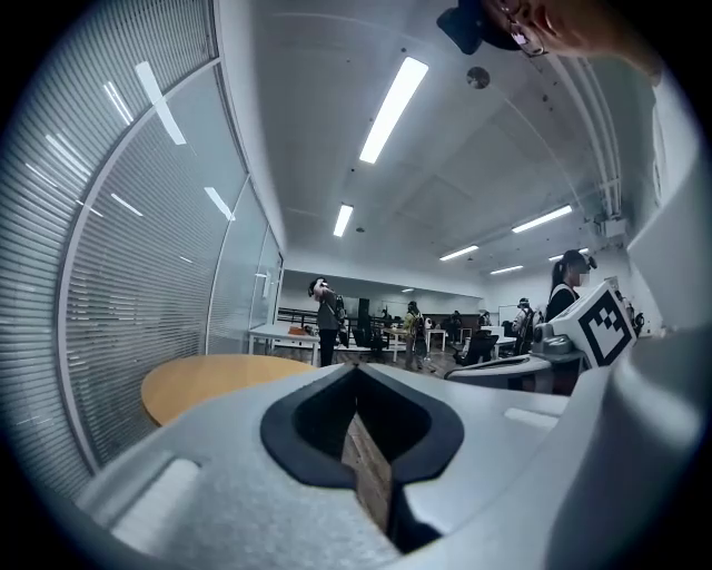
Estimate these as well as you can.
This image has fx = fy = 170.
nearer the camera, the surface at (428,210) or the surface at (481,338): the surface at (481,338)
measured distance the surface at (261,311) to the surface at (438,341): 5.9 metres
measured depth of the surface at (261,311): 2.7 metres
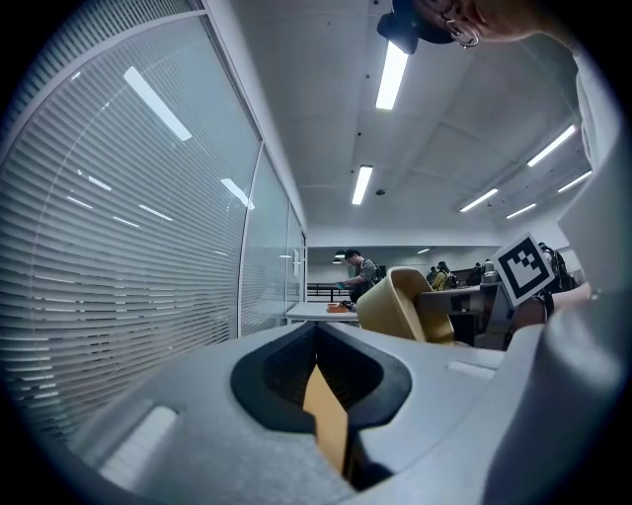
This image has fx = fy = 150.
nearer the camera, the surface at (333,236) or the surface at (355,152): the surface at (355,152)
measured distance the surface at (353,163) to the surface at (355,152): 0.3 metres
measured depth of the surface at (443,207): 4.2 metres
